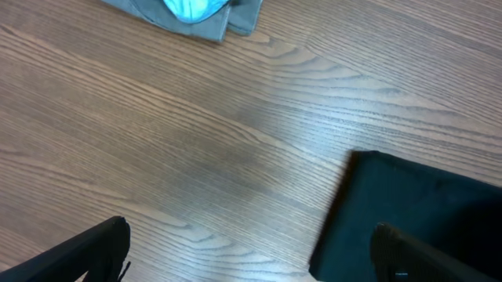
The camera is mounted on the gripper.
- What distance along the pointing axis separates the jaws from the dark fabric @ (403, 193)? [cm] Leave out the unit.
= 20.2
- Lateral offset direction of the dark fabric @ (403, 193) relative to the TCP: left or right?
= right
